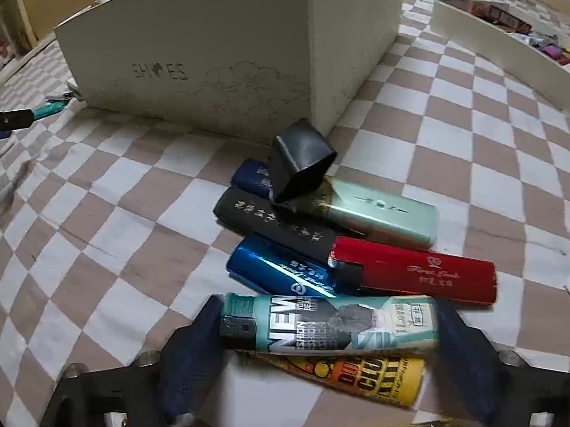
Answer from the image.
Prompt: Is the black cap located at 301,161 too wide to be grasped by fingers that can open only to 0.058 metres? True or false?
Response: False

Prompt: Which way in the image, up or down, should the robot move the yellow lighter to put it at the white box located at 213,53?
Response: up

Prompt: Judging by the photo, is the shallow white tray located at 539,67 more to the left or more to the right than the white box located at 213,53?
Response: right

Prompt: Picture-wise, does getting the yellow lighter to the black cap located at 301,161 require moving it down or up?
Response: up

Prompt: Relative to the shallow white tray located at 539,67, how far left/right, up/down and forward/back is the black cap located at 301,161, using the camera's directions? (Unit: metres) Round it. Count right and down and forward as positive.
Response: -0.24, 0.14, -0.11

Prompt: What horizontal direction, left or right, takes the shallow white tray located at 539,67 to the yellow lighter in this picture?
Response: left

